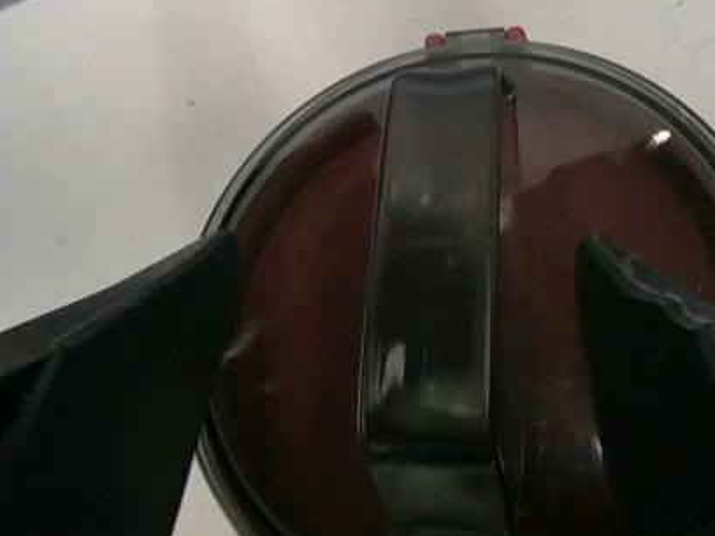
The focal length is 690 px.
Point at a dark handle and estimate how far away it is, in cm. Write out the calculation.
Location: (427, 433)
Opposite edges: (366, 315), (494, 313)
Size in the image = √((494 - 366)² + (315 - 313)²) = 128 px
Actual size ≈ 2.3 cm
Distance from the camera = focal length × actual size / size in the image = 690 × 2.3 / 128 = 12.4 cm
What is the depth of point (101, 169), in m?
0.40
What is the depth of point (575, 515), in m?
0.14
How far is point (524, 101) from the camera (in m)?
0.18
